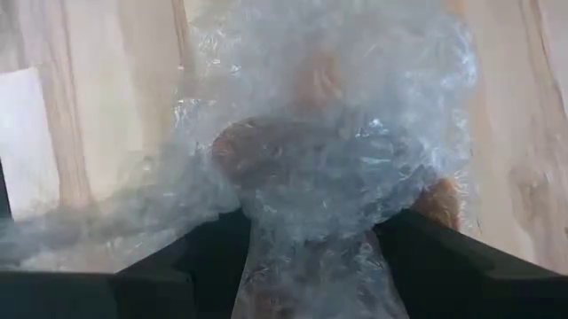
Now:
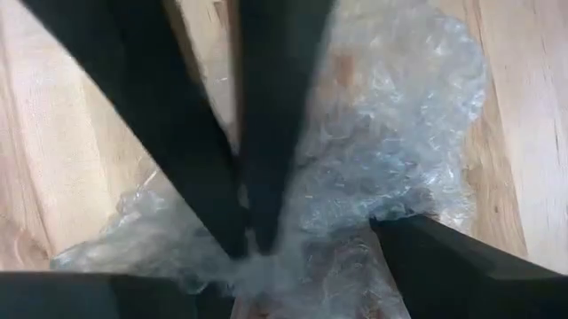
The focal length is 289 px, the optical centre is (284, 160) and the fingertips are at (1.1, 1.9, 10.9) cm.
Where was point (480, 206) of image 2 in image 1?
[548, 227]
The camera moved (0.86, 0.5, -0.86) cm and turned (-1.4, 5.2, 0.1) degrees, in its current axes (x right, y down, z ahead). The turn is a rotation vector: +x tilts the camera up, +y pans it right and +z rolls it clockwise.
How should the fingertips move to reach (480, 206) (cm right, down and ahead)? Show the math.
Same point in image 1: (548, 227)
Lens distortion: small
Corrected for the turn = (548, 227) rotated by (1.4, -5.2, -0.1) degrees = (502, 215)
Parallax in x = 502 - 480 = 22 px
Pixels from centre = 502 - 284 = 218 px
Depth = (focal length × move right - pixels from centre × move ahead) / parallax = (289 × 0.86 - 218 × (-0.86)) / 22 = (248.54 - (-187.48)) / 22 = 436.02 / 22 = 19.8 cm
Right of the camera ≈ 13.6 cm
Down from the camera ≈ 3.2 cm
Offset = (right, down, depth) - fingertips = (13.6, 3.2, 19.8) - (1.1, 1.9, 10.9) = (12.5, 1.3, 8.9) cm
Would closing now pinch that exact spot? no
